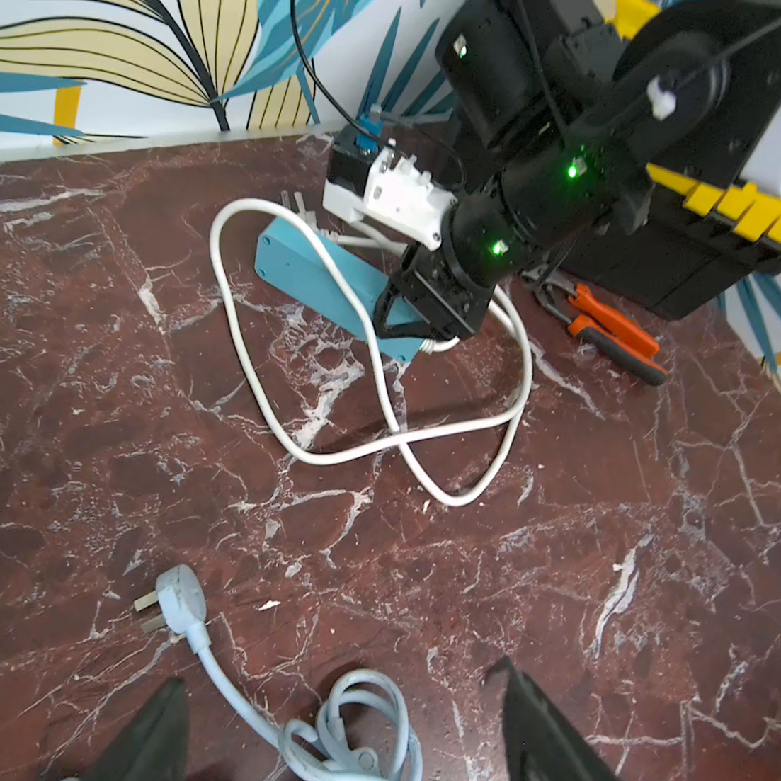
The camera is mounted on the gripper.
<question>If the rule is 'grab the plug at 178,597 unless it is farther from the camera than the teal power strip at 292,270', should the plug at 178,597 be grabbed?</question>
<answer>yes</answer>
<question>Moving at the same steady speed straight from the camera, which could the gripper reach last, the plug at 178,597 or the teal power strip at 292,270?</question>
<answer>the teal power strip</answer>
